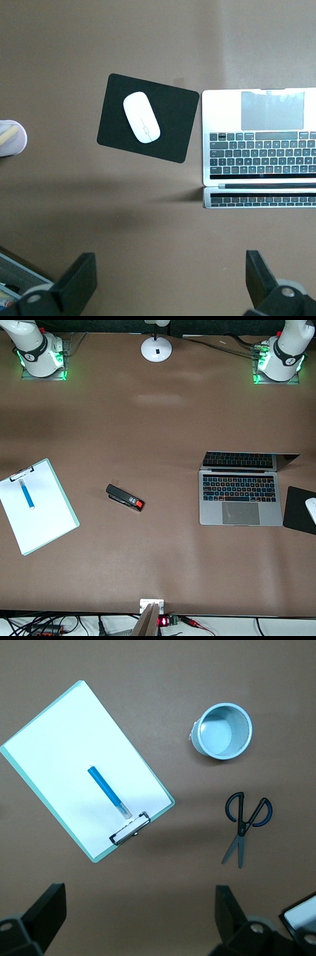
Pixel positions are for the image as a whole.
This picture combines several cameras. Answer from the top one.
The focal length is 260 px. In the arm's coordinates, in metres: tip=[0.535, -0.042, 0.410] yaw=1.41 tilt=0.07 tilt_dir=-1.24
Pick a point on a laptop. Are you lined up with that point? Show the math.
Laptop: at (272, 142)
Going straight down, the gripper lands at: (195, 165)
Offset right in the image ~ 0.168 m
Offset up in the image ~ 0.051 m
Image right, in the arm's axes = (cos(yaw), sin(yaw)) = (cos(1.41), sin(1.41)) = (0.160, 0.987)
Image up, in the arm's axes = (-sin(yaw), cos(yaw)) = (-0.987, 0.160)
Move = offset right * image right + offset up * image up = 0.168 * (0.160, 0.987) + 0.051 * (-0.987, 0.160) = (-0.023, 0.174) m
New position = tip + move = (0.535, -0.042) + (-0.023, 0.174) = (0.512, 0.132) m
Length of the move = sqrt((-0.023)**2 + 0.174**2) = 0.176 m
Lined up (within 0.02 m)? 0.176 >= 0.02, so no
